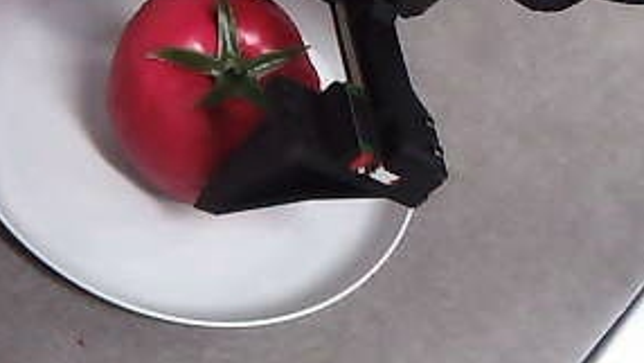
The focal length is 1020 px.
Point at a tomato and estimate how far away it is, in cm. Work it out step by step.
Position in the image: (197, 57)
Edge pixels: (122, 143), (276, 5)
Apparent size = √((276 - 122)² + (143 - 5)²) = 207 px
True size ≈ 7.5 cm
Distance from the camera = focal length · true size / apparent size = 1020 · 7.5 / 207 = 37.0 cm
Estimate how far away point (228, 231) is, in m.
0.406
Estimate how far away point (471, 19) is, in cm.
51.5
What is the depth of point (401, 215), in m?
0.430
